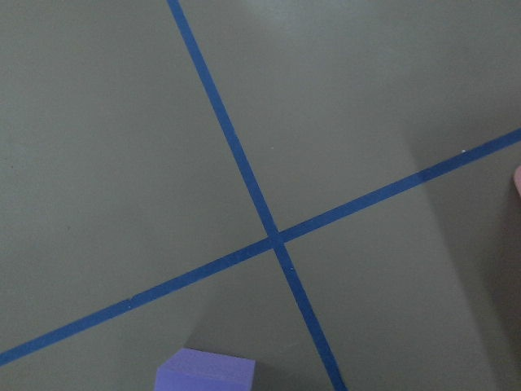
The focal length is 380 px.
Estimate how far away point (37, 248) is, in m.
0.334
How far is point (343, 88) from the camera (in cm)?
33.5
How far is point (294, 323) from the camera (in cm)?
30.8
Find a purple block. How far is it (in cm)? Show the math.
Pixel: (236, 376)
Endpoints: (158, 369), (253, 369)
Size in pixels = 253 - 158 = 95 px
Real size: about 6.9 cm
Distance = focal length * real size / size in pixels = 380 * 6.9 / 95 = 27.6 cm
